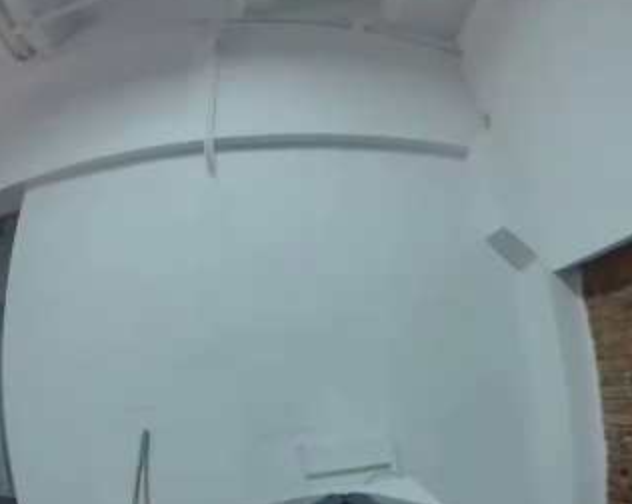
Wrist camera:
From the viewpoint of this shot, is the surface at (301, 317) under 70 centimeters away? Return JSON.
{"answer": false}

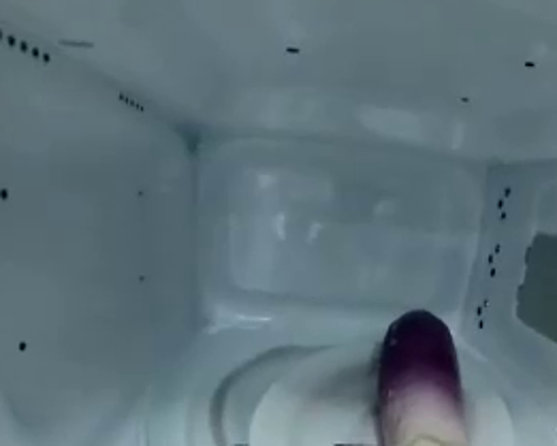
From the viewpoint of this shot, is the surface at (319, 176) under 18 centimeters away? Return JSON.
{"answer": false}

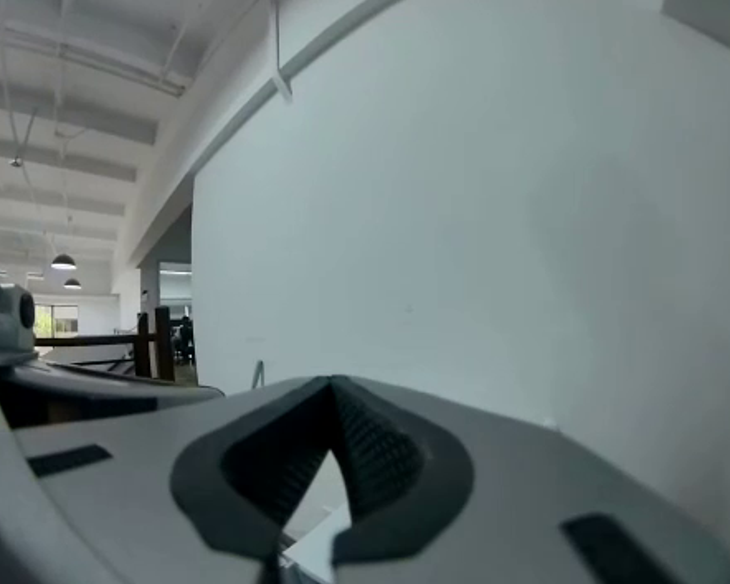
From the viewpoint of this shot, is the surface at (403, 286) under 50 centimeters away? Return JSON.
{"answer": false}

